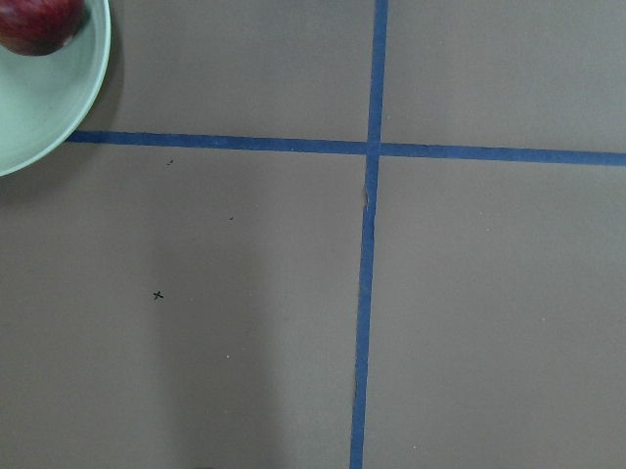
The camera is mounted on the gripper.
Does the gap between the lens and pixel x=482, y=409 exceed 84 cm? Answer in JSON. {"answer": false}
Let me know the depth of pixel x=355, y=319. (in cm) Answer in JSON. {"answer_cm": 36.6}
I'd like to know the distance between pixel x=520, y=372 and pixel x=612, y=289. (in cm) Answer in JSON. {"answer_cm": 10.0}
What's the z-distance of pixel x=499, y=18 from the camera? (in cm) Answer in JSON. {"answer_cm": 35.3}
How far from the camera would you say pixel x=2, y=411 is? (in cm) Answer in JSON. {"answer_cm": 37.1}
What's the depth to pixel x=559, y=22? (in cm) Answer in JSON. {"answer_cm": 35.3}
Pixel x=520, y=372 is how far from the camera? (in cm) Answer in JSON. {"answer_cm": 36.7}
